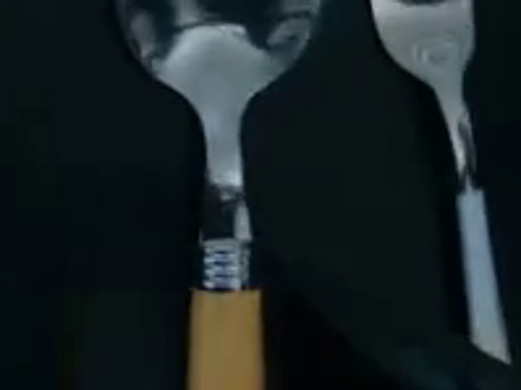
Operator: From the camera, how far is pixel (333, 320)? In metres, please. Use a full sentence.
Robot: Pixel (333, 320) sits 0.087 metres from the camera.
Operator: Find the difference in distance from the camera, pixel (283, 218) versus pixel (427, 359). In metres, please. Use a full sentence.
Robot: From the camera, pixel (283, 218) is more distant than pixel (427, 359) by 0.080 metres.
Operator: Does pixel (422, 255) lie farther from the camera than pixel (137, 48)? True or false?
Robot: True
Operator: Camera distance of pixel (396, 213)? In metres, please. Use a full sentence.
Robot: Pixel (396, 213) sits 0.164 metres from the camera.
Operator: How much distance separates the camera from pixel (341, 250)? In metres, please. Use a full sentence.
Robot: Measured from the camera, pixel (341, 250) is 0.162 metres away.
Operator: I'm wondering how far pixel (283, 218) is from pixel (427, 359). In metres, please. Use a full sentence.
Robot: Measured in 3D, the distance from pixel (427, 359) to pixel (283, 218) is 0.081 metres.
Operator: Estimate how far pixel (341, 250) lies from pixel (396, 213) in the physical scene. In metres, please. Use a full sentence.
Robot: Pixel (341, 250) lies at a distance from pixel (396, 213) of about 0.012 metres.
